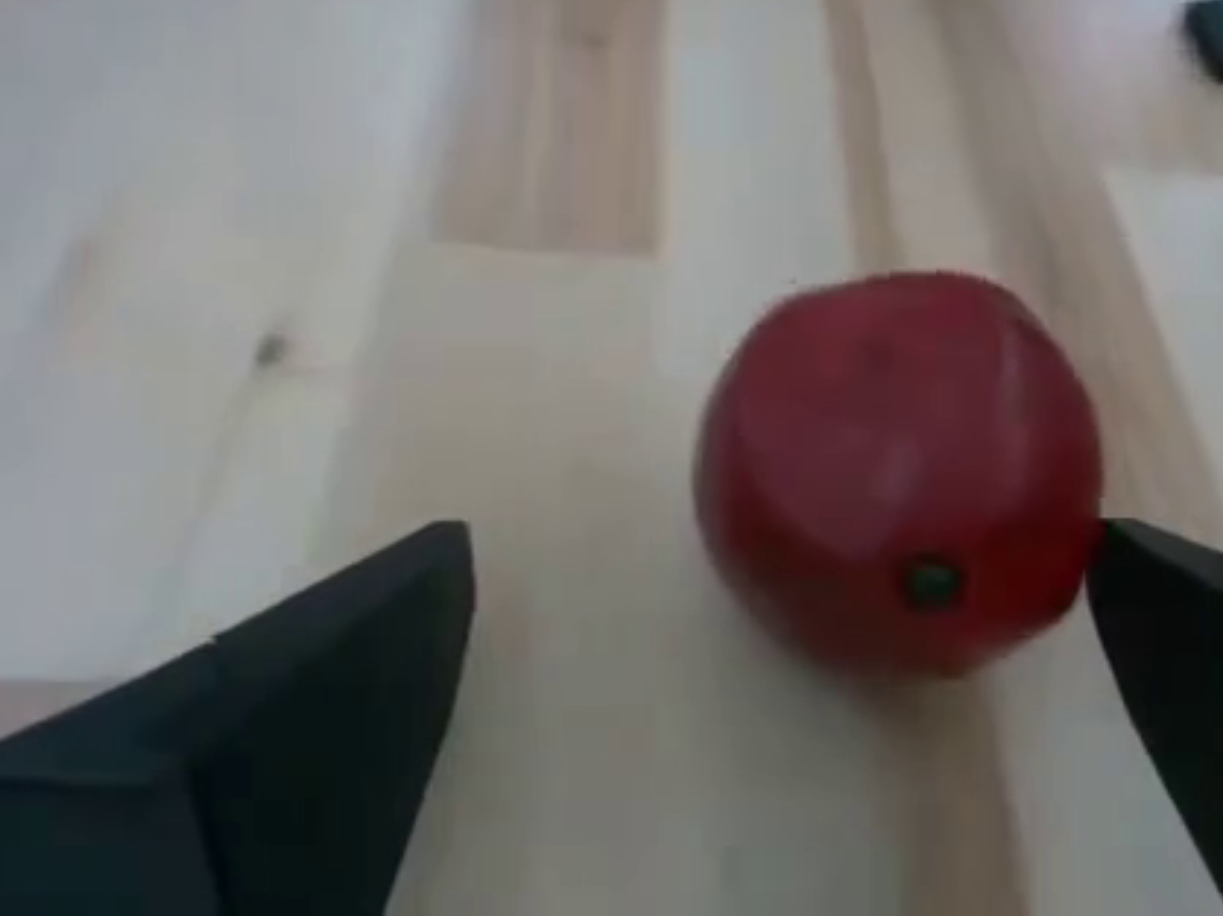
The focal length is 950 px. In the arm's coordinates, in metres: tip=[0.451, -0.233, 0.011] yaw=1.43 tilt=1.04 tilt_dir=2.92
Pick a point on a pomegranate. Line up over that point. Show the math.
Pomegranate: at (902, 475)
Spot straight below the gripper: (795, 563)
Gap right in the image ≈ 0.007 m
Gap up in the image ≈ -0.001 m
Image right, in the arm's axes = (cos(yaw), sin(yaw)) = (cos(1.43), sin(1.43)) = (0.140, 0.990)
Image up, in the arm's axes = (-sin(yaw), cos(yaw)) = (-0.990, 0.140)
Move = gap right * image right + gap up * image up = 0.007 * (0.140, 0.990) + (-0.001) * (-0.990, 0.140) = (0.002, 0.007) m
New position = tip + move = (0.451, -0.233) + (0.002, 0.007) = (0.453, -0.226) m
Distance to move = sqrt(0.002^2 + 0.007^2) = 0.007 m
Already lined up (within 0.02 m)? 0.007 < 0.02, so yes
